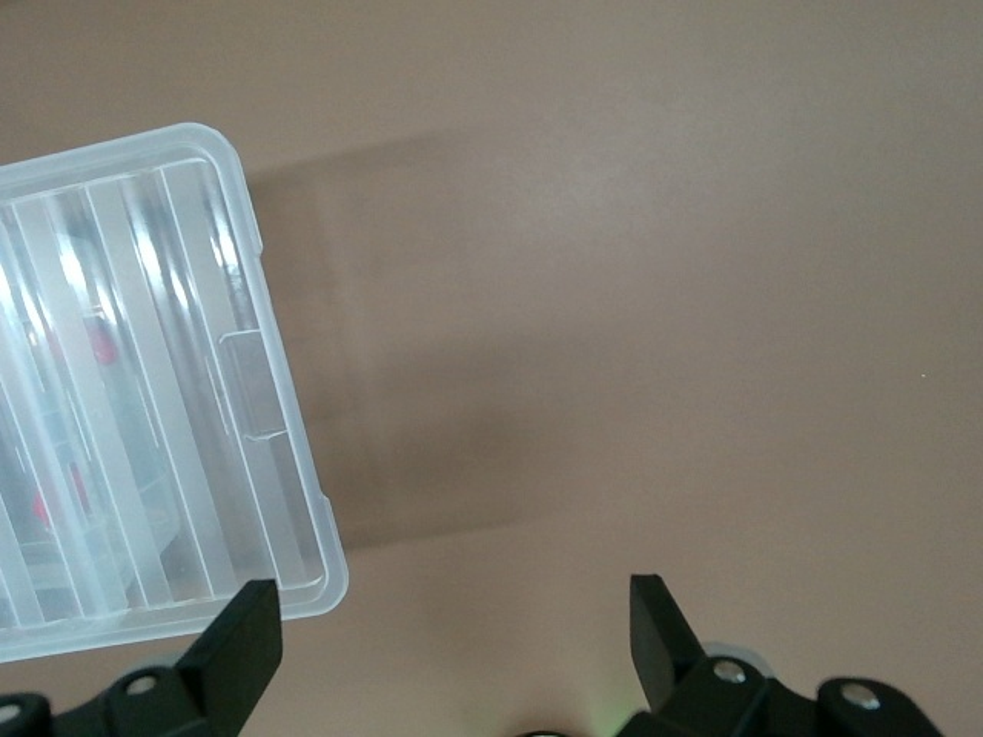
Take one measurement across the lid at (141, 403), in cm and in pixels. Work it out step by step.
Physical size ≈ 40.6 cm
Edge pixels: (103, 143), (176, 635)
Apparent size = √((176 − 103)² + (635 − 143)²) = 497 px
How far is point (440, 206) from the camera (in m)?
0.595
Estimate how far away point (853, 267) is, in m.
0.584
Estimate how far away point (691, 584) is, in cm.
65.8
